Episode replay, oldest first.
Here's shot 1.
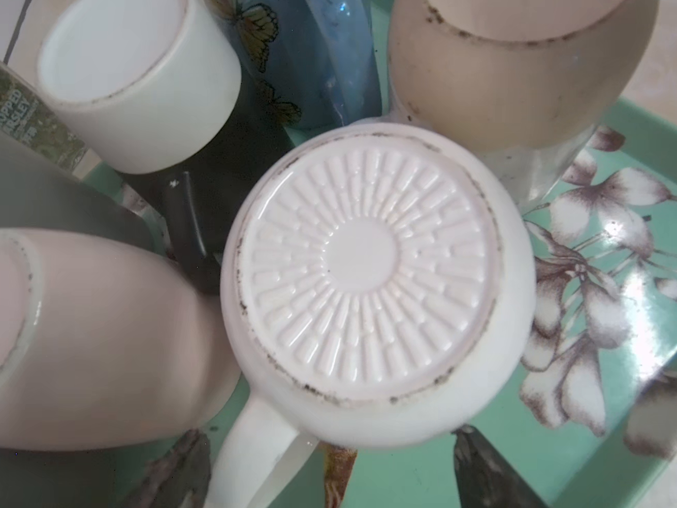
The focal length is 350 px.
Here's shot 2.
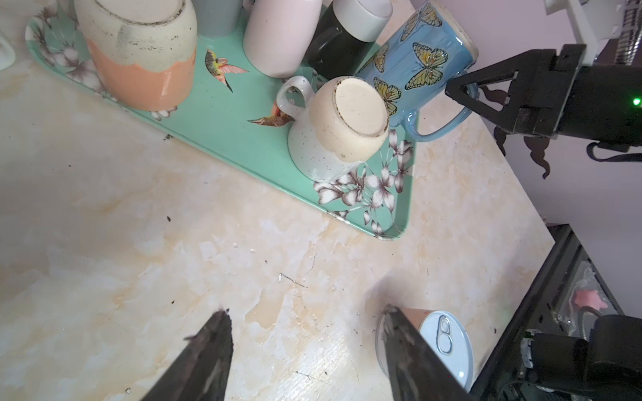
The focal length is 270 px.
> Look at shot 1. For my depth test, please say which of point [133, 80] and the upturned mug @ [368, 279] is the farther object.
Checking point [133, 80] against the upturned mug @ [368, 279], the farther from the camera turns out to be point [133, 80].
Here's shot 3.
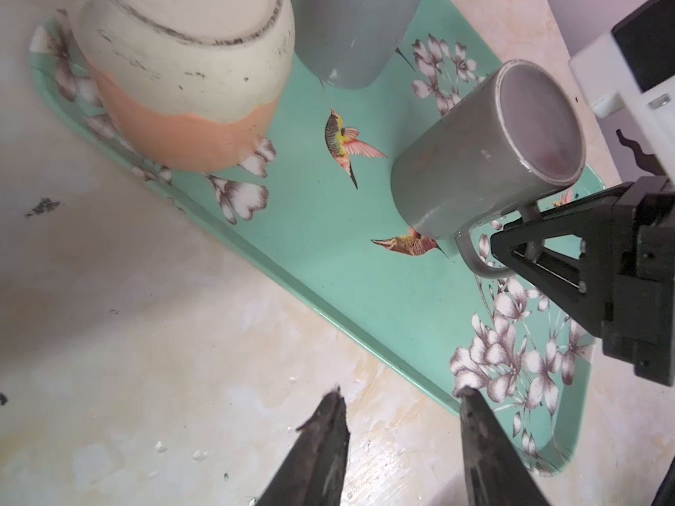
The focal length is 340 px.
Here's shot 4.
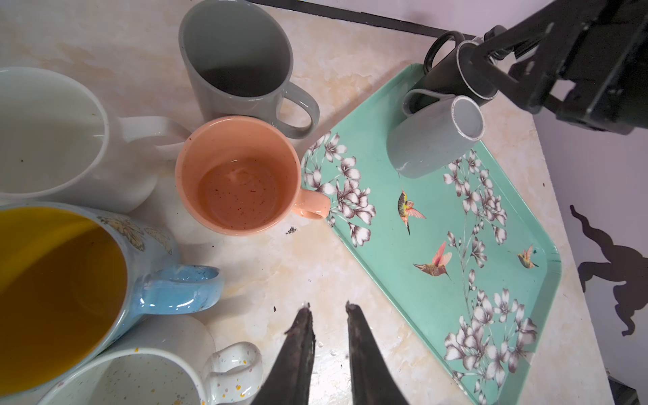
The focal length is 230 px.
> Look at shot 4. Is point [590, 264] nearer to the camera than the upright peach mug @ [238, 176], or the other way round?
In the comparison between the upright peach mug @ [238, 176] and point [590, 264], the closer to the camera is the upright peach mug @ [238, 176].
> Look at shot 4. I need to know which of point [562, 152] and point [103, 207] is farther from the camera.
Measured from the camera, the farther of point [562, 152] and point [103, 207] is point [562, 152].
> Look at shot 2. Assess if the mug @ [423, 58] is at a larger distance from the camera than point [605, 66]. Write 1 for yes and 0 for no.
1
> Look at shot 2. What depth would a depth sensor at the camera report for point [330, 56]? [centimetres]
The depth of point [330, 56] is 35.1 cm.
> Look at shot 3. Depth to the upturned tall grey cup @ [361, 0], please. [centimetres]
The upturned tall grey cup @ [361, 0] appears at a camera distance of 19.2 cm.
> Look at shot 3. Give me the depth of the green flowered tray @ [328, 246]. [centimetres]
The estimated depth of the green flowered tray @ [328, 246] from the camera is 23.8 cm.
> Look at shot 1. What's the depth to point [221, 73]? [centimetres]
Measured from the camera, point [221, 73] is 13.8 cm away.
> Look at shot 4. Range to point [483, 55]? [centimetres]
Point [483, 55] appears at a camera distance of 19.5 cm.
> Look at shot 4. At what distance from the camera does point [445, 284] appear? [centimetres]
Relative to the camera, point [445, 284] sits at a depth of 33.1 cm.
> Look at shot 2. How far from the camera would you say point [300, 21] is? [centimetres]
The range from the camera to point [300, 21] is 27.3 cm.
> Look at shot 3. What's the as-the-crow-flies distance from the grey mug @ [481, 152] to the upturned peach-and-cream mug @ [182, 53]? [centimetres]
The estimated distance from the upturned peach-and-cream mug @ [182, 53] to the grey mug @ [481, 152] is 14.7 cm.
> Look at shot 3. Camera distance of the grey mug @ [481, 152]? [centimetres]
From the lens, the grey mug @ [481, 152] is about 17.8 cm away.
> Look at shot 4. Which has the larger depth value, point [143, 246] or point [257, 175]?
Of point [143, 246] and point [257, 175], the more distant from the viewpoint is point [257, 175].
